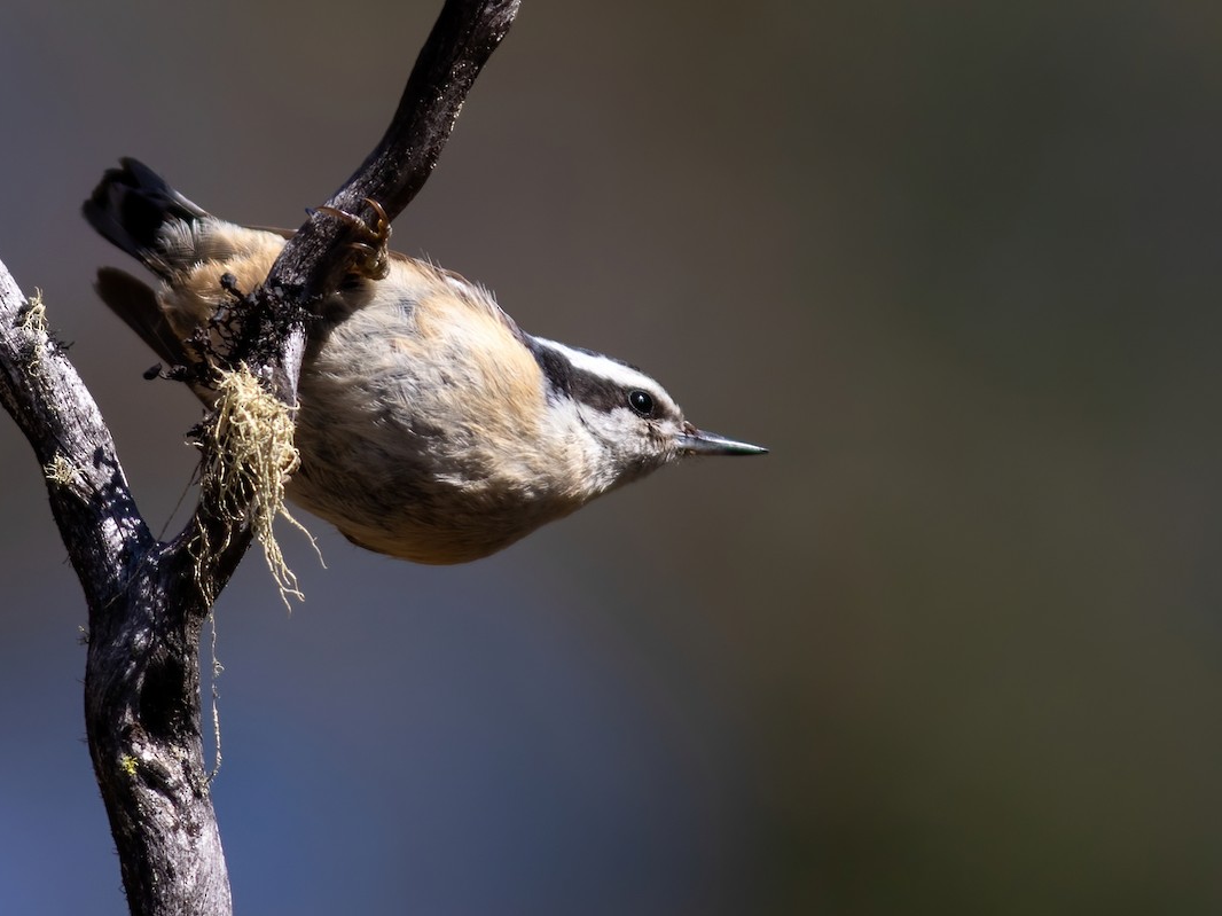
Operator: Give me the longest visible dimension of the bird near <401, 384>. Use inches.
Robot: 4.2 inches.
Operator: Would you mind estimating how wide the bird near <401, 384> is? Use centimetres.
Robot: 4.1 centimetres.
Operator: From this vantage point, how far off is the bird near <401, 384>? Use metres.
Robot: 0.260 metres.
